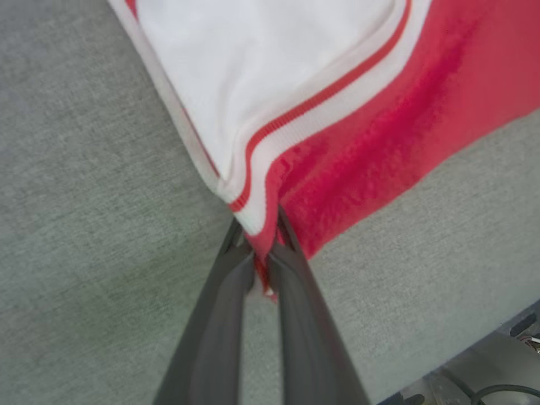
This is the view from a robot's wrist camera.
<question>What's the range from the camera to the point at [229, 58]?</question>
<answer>The point at [229, 58] sits about 4 in away.</answer>
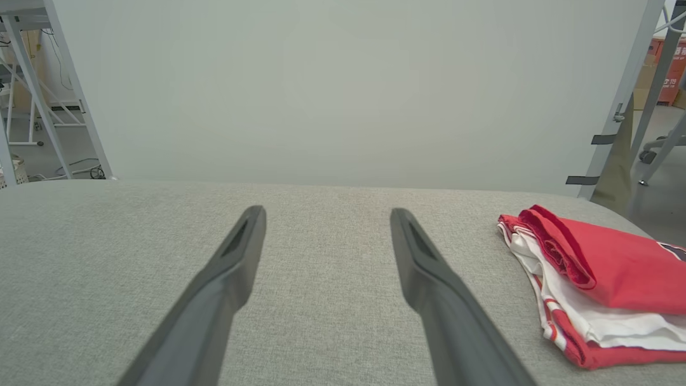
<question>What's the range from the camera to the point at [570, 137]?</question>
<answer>The point at [570, 137] sits about 26 in away.</answer>
